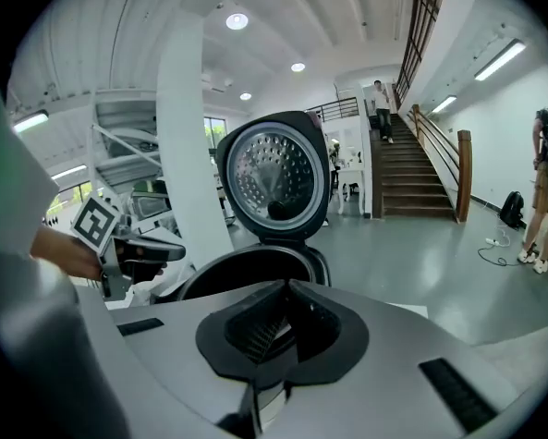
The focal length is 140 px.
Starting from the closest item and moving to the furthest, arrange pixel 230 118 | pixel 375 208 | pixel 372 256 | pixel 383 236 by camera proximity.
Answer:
1. pixel 372 256
2. pixel 383 236
3. pixel 375 208
4. pixel 230 118

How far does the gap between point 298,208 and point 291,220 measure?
35 mm

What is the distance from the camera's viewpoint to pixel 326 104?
13.517ft

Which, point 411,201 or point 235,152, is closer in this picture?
point 235,152

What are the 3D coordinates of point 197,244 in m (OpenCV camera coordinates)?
(-0.475, 0.156, 0.808)

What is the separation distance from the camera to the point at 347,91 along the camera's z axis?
138.66 inches

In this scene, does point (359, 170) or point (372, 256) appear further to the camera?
point (359, 170)

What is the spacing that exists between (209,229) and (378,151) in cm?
218.6

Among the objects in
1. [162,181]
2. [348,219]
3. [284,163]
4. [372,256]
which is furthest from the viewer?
[348,219]

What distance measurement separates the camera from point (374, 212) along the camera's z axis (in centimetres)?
176.0

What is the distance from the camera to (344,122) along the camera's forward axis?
406.1 cm

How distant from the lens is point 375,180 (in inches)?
63.61

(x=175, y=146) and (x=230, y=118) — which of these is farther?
(x=230, y=118)

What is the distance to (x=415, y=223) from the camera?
139.5 centimetres

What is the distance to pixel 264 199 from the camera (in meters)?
0.316

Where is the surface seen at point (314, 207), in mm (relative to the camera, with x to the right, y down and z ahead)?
(78, -23, 258)

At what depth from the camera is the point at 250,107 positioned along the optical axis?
17.876ft

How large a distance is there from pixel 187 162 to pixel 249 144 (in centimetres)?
64.1

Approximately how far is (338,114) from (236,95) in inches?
174.73

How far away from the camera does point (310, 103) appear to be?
4.363m

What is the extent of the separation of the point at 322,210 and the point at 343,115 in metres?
5.969

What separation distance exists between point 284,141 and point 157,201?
3.151ft

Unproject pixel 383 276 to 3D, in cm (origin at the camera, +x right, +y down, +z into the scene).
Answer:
(95.1, 52.0, 96.3)
